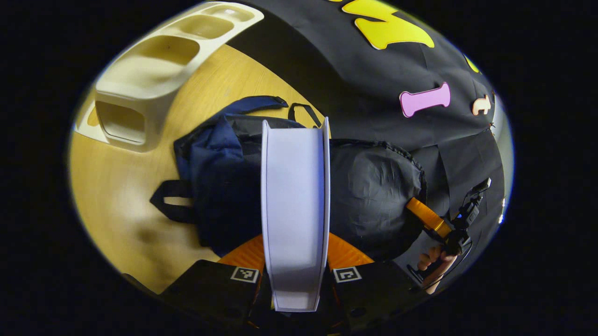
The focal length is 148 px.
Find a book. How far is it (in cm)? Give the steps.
Location: (295, 205)
Endpoints: (261, 215), (329, 215)
Span in pixels = 329 − 261 = 68 px
True span ≈ 4.5 cm
Depth = focal length × true span ÷ span in pixels = 148 × 4.5 ÷ 68 = 9.8 cm
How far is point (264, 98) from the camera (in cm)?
28.5
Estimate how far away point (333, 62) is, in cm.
34.2
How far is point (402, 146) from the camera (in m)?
0.557
